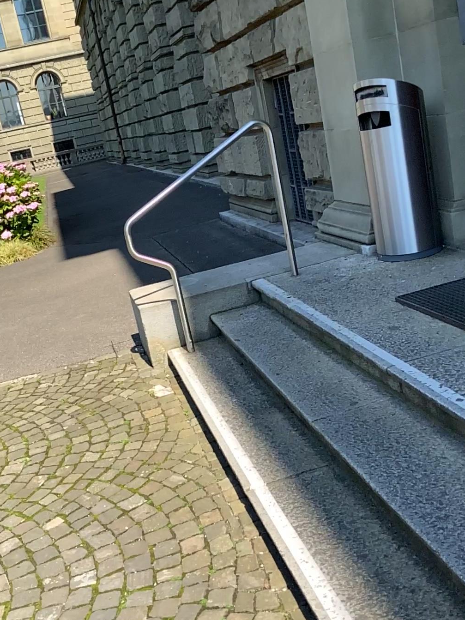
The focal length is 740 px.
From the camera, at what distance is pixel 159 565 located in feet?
8.56

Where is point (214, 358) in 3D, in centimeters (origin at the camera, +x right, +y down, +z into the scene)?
(-10, 28, 424)

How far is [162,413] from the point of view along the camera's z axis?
12.9 feet

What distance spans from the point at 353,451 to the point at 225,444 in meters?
0.77

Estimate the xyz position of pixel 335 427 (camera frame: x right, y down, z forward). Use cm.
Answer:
(40, 45, 287)

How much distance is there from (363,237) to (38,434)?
244cm

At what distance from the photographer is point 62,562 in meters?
2.74

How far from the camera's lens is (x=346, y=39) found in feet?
15.3

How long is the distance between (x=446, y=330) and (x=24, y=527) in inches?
76.4

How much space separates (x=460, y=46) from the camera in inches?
167

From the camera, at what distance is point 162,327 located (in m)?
4.71

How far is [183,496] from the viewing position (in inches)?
120

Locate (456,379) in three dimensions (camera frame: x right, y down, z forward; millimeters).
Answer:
(793, 245, 2648)

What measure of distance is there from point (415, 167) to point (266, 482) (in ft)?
8.20

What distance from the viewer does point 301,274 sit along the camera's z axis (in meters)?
4.57

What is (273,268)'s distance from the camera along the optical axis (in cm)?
496
